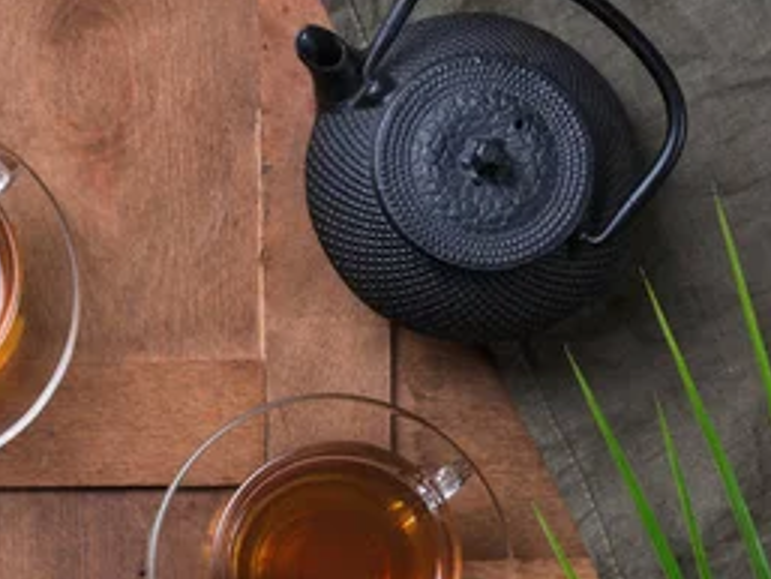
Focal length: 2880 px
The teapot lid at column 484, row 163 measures 8 cm across.
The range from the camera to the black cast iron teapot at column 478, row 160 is 96 cm.
